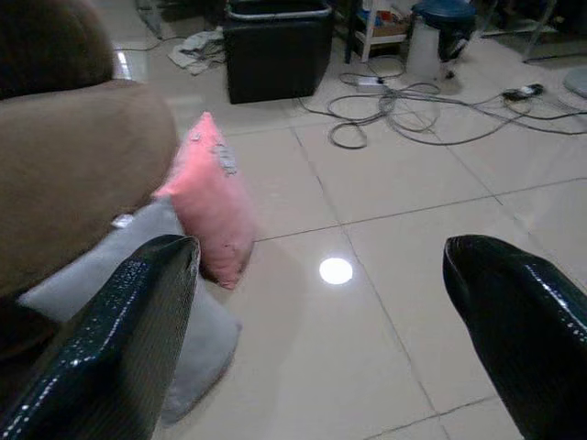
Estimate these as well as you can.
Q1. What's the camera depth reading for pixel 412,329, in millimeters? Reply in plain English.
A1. The range from the camera to pixel 412,329 is 897mm.

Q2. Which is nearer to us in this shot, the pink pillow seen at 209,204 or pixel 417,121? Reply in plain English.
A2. Looking at the pink pillow seen at 209,204 and pixel 417,121, what sits nearer the lens is the pink pillow seen at 209,204.

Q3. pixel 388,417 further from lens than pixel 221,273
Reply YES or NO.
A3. NO

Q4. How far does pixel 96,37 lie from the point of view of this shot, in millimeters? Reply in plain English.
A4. In camera coordinates, pixel 96,37 has a depth of 906mm.

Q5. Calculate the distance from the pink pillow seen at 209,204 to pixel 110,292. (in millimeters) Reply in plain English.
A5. distance from the pink pillow seen at 209,204 to pixel 110,292 is roughly 721mm

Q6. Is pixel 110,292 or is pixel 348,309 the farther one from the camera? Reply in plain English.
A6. Between pixel 110,292 and pixel 348,309, the more distant from the lens is pixel 348,309.

